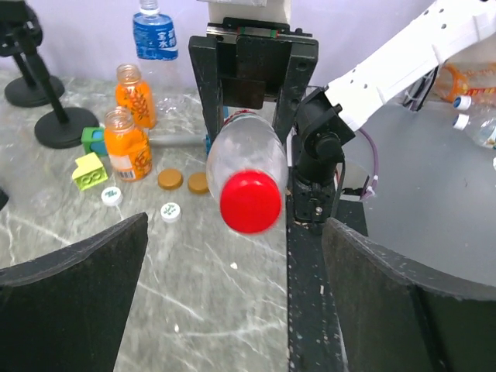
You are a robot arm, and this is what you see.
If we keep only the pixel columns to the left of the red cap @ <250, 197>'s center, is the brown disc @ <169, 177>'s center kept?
yes
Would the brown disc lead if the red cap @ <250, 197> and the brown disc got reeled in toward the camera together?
no
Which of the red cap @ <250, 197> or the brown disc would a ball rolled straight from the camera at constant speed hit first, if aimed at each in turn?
the red cap
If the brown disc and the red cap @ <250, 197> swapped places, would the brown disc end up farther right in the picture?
yes
